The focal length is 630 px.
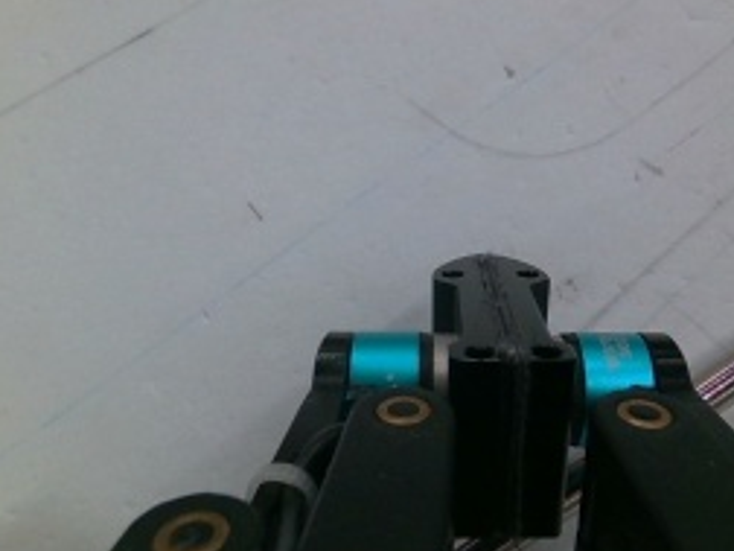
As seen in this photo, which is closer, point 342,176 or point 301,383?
point 301,383

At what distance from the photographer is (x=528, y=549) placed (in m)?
0.09

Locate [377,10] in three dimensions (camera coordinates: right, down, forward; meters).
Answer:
(0.003, -0.066, 0.158)

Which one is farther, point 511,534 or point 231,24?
point 231,24

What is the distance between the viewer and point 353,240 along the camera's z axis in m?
0.13

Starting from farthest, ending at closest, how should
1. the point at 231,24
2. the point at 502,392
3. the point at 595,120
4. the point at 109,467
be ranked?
the point at 231,24, the point at 595,120, the point at 109,467, the point at 502,392

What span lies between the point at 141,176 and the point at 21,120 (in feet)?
0.12

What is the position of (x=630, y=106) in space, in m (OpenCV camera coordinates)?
(0.058, -0.037, 0.134)

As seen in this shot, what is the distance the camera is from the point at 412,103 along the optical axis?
14.2cm

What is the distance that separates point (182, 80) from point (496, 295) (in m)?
0.10

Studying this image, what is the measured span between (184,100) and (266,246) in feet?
0.15

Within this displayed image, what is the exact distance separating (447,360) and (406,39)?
0.331 feet

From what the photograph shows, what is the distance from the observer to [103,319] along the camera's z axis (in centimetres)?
12.4

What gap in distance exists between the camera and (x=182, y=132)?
0.14 m

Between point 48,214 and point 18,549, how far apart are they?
0.07 meters

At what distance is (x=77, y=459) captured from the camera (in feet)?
0.37

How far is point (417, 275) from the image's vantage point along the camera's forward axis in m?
0.12

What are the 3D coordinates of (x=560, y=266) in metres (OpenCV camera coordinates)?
(0.037, -0.002, 0.118)

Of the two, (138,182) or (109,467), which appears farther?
(138,182)

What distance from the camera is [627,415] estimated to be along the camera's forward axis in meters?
0.07

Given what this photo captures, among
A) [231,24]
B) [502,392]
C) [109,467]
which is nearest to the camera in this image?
[502,392]

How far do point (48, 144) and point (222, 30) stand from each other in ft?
0.16

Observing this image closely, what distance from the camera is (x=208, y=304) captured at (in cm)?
12.3
